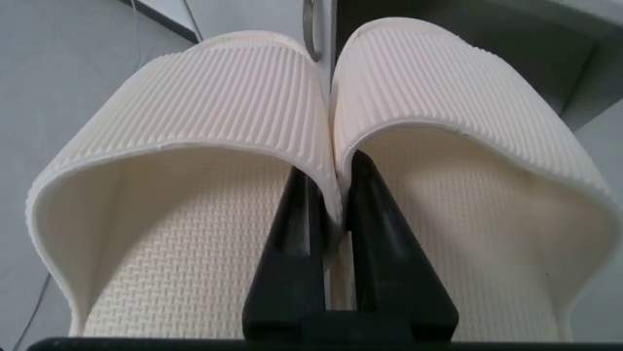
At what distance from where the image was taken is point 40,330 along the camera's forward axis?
37.45 inches

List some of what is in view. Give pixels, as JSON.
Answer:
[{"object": "cream slippers", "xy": [224, 127]}]

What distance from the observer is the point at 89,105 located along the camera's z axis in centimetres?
123.4

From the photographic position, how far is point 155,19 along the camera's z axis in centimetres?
104.8

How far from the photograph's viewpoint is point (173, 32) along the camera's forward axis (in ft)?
3.42

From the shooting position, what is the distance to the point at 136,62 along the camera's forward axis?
128.6 centimetres
